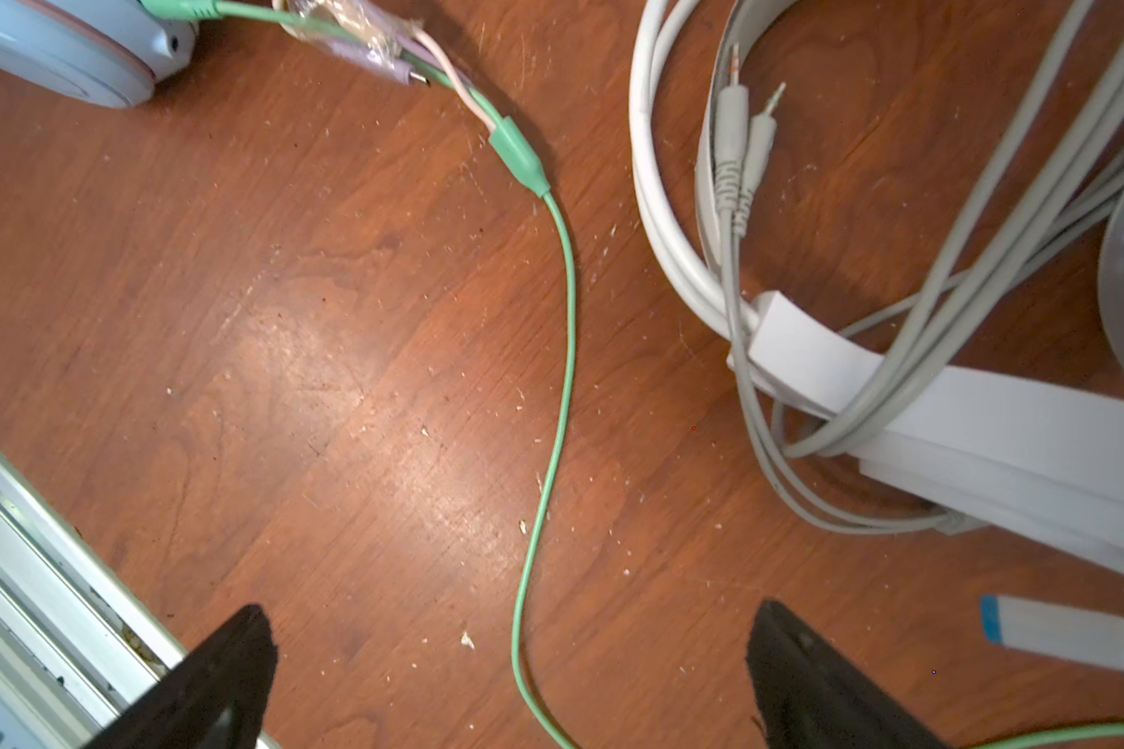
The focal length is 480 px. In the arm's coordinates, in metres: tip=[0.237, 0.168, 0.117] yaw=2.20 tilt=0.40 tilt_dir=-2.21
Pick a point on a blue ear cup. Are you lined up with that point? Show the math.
Blue ear cup: pixel (34, 18)
Where the gripper would land: (534, 457)
Offset right in the image ≈ -0.162 m
Offset up in the image ≈ 0.149 m
Image right, in the arm's axes = (cos(yaw), sin(yaw)) = (cos(2.20), sin(2.20)) = (-0.589, 0.808)
Image up, in the arm's axes = (-sin(yaw), cos(yaw)) = (-0.808, -0.589)
Move = offset right * image right + offset up * image up = -0.162 * (-0.589, 0.808) + 0.149 * (-0.808, -0.589) = (-0.025, -0.219) m
New position = tip + move = (0.237, 0.168) + (-0.025, -0.219) = (0.212, -0.051) m
Distance to move = sqrt((-0.025)^2 + (-0.219)^2) = 0.220 m
Lined up (within 0.02 m)? 0.220 >= 0.02, so no
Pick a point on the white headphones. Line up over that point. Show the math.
White headphones: pixel (962, 412)
Where the gripper would land: (534, 457)
Offset right in the image ≈ 0.105 m
Offset up in the image ≈ 0.036 m
Image right, in the arm's axes = (cos(yaw), sin(yaw)) = (cos(2.20), sin(2.20)) = (-0.589, 0.808)
Image up, in the arm's axes = (-sin(yaw), cos(yaw)) = (-0.808, -0.589)
Move = offset right * image right + offset up * image up = 0.105 * (-0.589, 0.808) + 0.036 * (-0.808, -0.589) = (-0.091, 0.064) m
New position = tip + move = (0.237, 0.168) + (-0.091, 0.064) = (0.146, 0.232) m
Distance to move = sqrt((-0.091)^2 + 0.064^2) = 0.111 m
Lined up before the move (within 0.02 m)? 0.111 >= 0.02, so no
